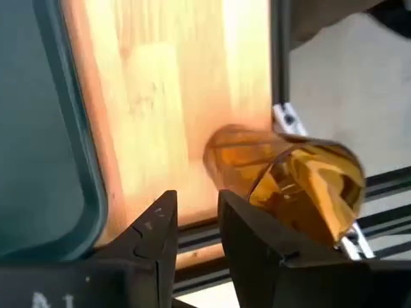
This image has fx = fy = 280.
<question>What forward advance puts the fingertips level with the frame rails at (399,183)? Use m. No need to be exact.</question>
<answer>Around 0.23 m to go.</answer>
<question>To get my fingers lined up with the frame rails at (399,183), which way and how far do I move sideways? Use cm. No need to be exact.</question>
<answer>29 cm right or so.</answer>
